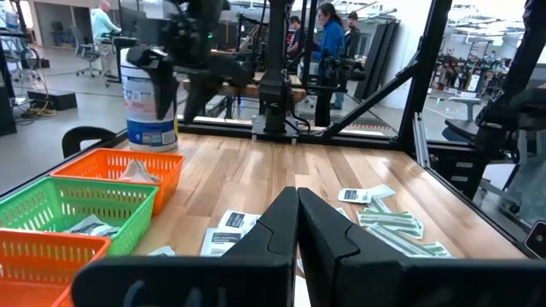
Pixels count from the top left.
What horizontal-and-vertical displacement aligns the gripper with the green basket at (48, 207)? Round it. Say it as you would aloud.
left: thirty-one centimetres / down: thirteen centimetres
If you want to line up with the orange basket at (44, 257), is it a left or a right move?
left
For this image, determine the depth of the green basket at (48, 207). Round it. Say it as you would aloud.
thirty-six centimetres
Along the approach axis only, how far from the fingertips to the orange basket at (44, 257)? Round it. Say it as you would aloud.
twelve centimetres
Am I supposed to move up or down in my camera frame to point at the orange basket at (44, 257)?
down
